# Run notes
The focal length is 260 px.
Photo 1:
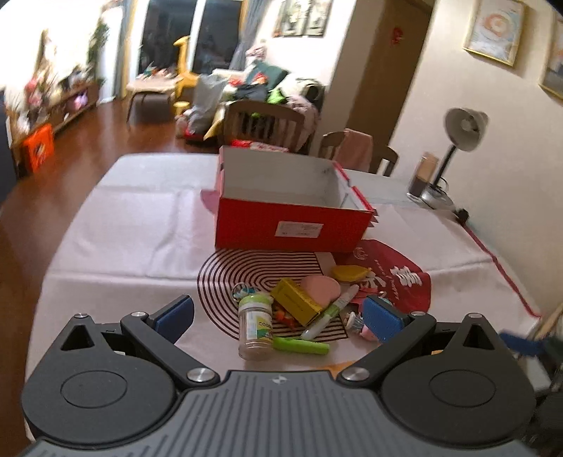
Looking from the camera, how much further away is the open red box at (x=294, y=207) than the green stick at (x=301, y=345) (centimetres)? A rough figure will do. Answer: Roughly 9 cm farther from the camera.
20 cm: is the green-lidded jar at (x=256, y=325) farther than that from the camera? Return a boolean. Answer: True
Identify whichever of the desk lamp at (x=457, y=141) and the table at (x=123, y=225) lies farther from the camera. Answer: The desk lamp is more distant.
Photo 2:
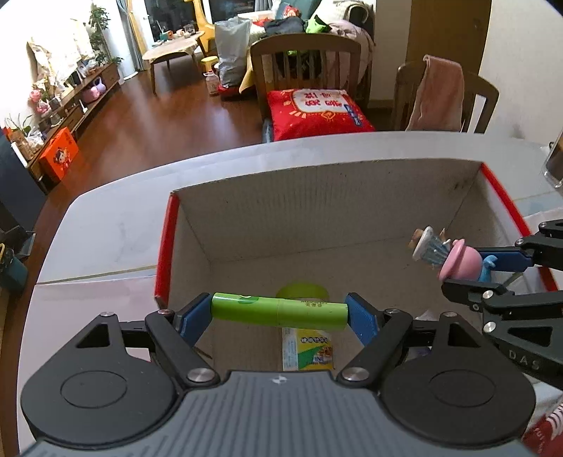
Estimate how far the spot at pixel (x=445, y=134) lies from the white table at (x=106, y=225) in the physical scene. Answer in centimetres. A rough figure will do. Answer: I get 59 cm.
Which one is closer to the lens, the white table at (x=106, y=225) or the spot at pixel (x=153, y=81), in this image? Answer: That would be the white table at (x=106, y=225).
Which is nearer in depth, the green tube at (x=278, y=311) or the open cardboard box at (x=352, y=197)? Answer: The green tube, I think.
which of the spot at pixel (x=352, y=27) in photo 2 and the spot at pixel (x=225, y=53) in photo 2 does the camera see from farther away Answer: It would be the spot at pixel (x=225, y=53) in photo 2.
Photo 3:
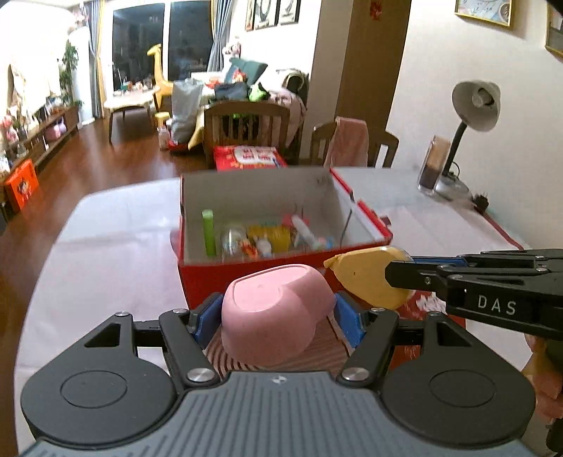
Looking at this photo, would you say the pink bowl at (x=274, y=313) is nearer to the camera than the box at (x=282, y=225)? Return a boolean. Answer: True
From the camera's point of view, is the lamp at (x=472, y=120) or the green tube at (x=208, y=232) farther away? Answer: The lamp lies farther out.
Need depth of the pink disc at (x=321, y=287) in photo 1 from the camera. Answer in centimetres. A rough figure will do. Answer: The pink disc at (x=321, y=287) in photo 1 sits about 40 cm away.
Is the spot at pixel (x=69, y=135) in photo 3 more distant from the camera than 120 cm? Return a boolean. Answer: True
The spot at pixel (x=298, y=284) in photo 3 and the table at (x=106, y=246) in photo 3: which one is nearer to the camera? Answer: The spot at pixel (x=298, y=284) in photo 3 is closer to the camera.
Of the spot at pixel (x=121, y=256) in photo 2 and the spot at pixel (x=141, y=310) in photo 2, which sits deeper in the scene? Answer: The spot at pixel (x=121, y=256) in photo 2 is farther.
